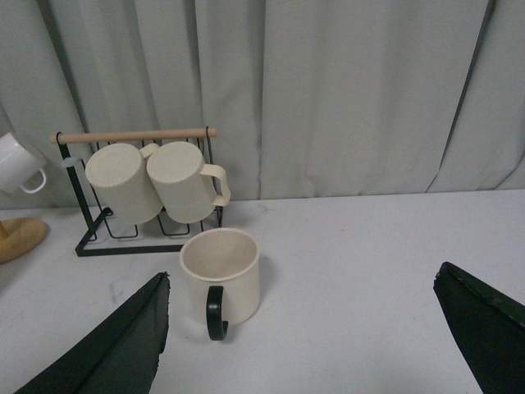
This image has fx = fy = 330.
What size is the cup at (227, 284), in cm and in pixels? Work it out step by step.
Actual span ≈ 11.8 cm
Endpoints: (212, 229), (238, 322)
Apparent span = √((238 - 212)² + (322 - 229)²) = 97 px
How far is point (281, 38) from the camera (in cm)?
45.9
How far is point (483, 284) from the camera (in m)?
0.085
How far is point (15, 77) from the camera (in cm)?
47.5
